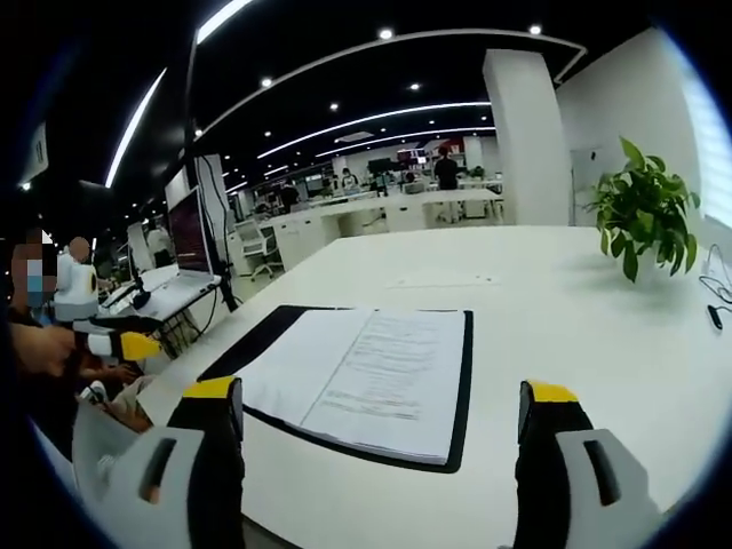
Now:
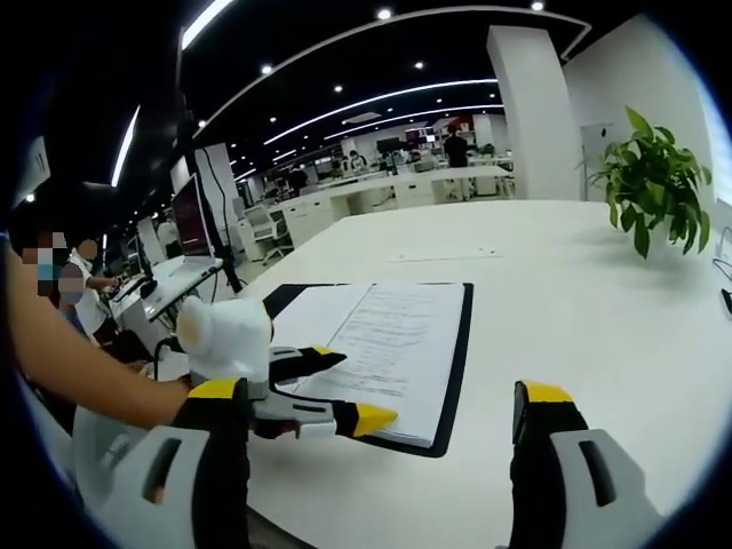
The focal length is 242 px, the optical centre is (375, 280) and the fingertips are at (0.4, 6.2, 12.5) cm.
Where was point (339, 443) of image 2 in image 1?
[354, 464]
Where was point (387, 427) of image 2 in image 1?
[403, 448]
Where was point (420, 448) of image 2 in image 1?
[435, 466]
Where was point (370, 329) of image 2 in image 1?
[377, 356]
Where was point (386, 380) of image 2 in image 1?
[398, 404]
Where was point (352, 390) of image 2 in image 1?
[366, 415]
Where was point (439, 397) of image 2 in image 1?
[450, 419]
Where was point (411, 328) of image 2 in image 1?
[417, 355]
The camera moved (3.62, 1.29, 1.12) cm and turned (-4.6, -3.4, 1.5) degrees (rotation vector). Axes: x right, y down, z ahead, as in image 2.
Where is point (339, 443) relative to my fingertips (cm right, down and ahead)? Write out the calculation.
Same point in image 1: (354, 464)
Lens distortion: too large to triangulate
Depth by eye ≈ 21.4 cm
Right of the camera ≈ -3.9 cm
Down from the camera ≈ 17.3 cm
Offset = (right, down, depth) - fingertips = (-3.9, 17.3, 21.4) - (0.4, 6.2, 12.5) = (-4.3, 11.1, 8.9) cm
Between the fingers? no
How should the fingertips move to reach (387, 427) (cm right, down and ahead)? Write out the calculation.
Same point in image 1: (403, 448)
Lens distortion: too large to triangulate
Depth by eye ≈ 21.2 cm
Right of the camera ≈ 1.3 cm
Down from the camera ≈ 14.8 cm
Offset = (right, down, depth) - fingertips = (1.3, 14.8, 21.2) - (0.4, 6.2, 12.5) = (0.9, 8.6, 8.7) cm
Between the fingers? no
